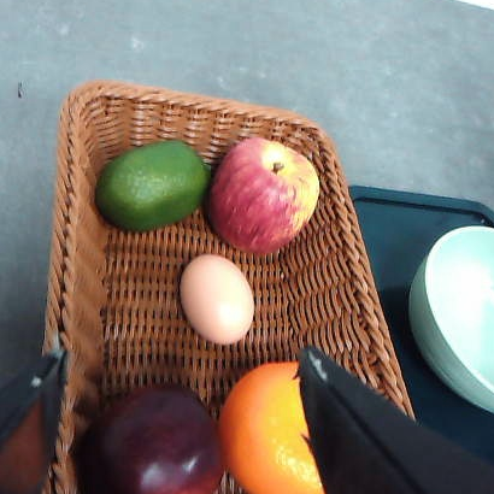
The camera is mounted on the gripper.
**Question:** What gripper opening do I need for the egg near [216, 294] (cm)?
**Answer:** about 4 cm

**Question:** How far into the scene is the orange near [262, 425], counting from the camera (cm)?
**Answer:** about 27 cm

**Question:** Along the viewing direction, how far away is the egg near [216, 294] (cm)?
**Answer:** about 33 cm

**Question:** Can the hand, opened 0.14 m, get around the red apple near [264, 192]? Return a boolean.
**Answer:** true

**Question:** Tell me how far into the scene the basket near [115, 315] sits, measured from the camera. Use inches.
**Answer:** about 13 in

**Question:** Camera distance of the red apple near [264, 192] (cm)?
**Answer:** about 34 cm

